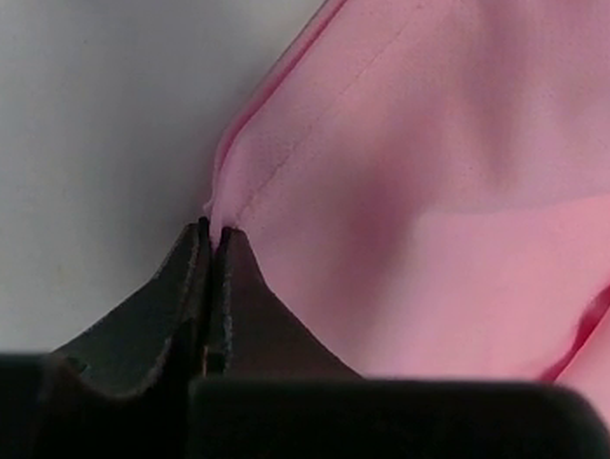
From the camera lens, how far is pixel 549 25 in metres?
0.144

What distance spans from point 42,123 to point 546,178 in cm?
11.4

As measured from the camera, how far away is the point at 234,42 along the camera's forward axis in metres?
0.130

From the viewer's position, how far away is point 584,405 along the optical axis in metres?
0.035

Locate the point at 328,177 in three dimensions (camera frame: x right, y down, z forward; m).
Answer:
(0.005, -0.012, 0.158)

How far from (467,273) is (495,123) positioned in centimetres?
4.6

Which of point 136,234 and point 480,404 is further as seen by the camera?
point 136,234

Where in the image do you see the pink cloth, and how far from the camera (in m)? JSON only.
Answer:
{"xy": [563, 88], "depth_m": 0.152}

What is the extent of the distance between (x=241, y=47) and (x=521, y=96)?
0.063 m

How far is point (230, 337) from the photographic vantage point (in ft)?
0.287

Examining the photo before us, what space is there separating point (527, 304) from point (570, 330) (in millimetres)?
22

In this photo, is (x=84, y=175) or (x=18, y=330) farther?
(x=18, y=330)

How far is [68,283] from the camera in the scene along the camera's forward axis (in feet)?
0.509

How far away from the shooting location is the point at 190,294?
104mm

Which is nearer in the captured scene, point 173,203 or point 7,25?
point 7,25

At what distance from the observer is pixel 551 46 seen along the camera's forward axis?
5.75 inches

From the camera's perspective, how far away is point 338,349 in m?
0.190

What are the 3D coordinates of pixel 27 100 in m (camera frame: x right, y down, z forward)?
(-0.053, -0.024, 0.124)
